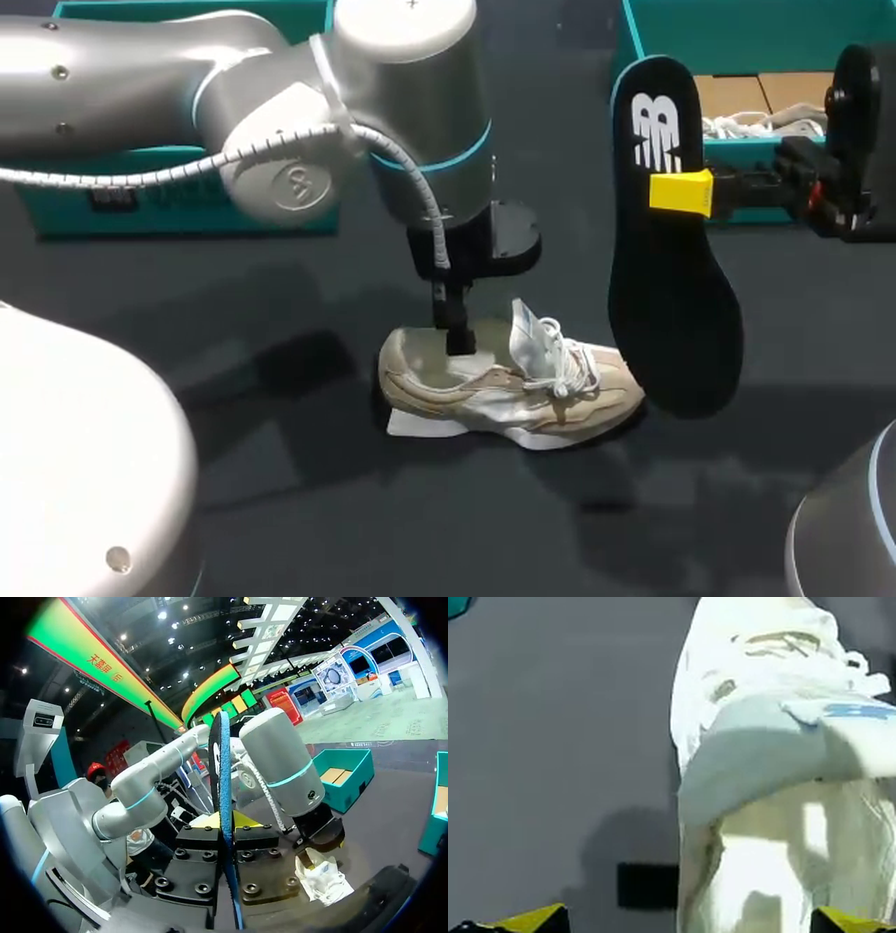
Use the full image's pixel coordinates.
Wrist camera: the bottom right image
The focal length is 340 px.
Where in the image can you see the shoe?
(778, 886)

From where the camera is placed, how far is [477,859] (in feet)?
0.701

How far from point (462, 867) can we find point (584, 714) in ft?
0.497

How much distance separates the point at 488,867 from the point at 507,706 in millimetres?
121

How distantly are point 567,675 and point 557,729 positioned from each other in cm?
4.1

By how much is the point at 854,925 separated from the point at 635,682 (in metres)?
0.197

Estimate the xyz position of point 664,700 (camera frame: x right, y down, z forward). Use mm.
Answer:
(-5, -43, 222)

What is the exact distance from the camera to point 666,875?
0.200 meters

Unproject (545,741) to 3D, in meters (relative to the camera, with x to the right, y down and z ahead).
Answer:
(-0.090, -0.018, 0.225)

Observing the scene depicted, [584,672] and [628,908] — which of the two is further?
[584,672]

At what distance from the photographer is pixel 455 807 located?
223 mm

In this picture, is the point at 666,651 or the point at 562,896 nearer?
the point at 562,896

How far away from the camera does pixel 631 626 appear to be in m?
0.236

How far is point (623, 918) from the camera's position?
197 mm

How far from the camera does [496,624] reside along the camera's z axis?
252 millimetres

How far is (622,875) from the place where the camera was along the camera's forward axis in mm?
203

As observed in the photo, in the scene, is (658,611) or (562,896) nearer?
(562,896)

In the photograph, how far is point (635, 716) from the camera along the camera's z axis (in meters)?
0.222
